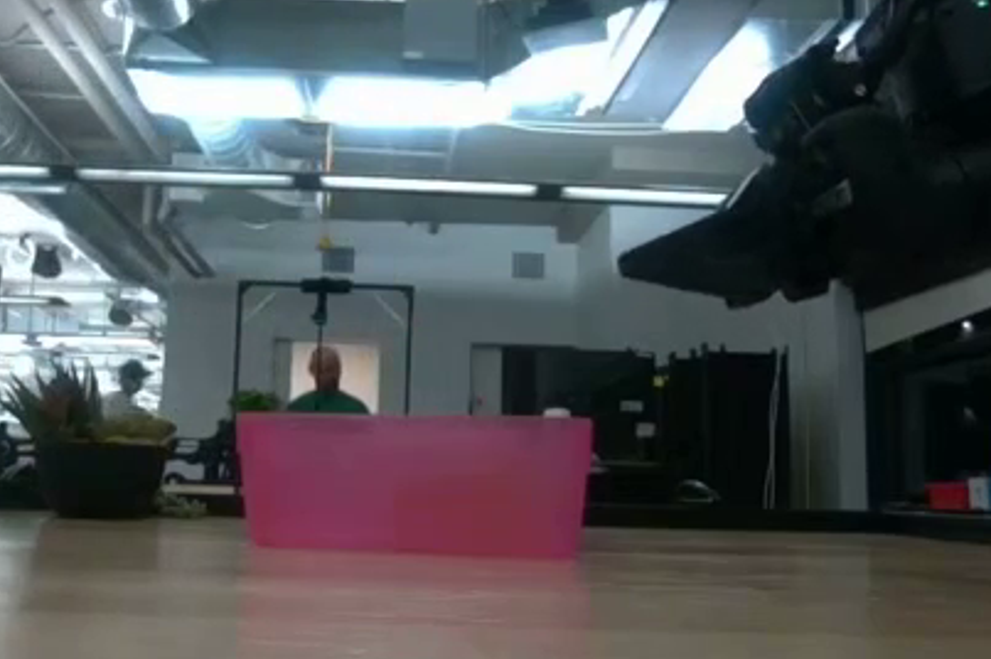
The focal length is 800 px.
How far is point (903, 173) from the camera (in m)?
0.314
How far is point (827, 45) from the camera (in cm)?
37.3
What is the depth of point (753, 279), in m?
0.388
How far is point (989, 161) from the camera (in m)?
0.373
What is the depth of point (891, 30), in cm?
40.7
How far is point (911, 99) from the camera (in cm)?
40.3
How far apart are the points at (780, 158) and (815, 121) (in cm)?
4.5
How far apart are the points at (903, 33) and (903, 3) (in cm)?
1.4
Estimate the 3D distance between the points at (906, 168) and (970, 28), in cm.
12.8
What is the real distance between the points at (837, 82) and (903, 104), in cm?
7.4
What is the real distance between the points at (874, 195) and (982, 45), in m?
0.139
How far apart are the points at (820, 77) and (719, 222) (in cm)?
7.5
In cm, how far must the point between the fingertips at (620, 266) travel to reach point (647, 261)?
1.5
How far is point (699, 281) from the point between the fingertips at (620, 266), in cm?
4.0
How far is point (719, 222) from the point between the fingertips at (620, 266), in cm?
5.1
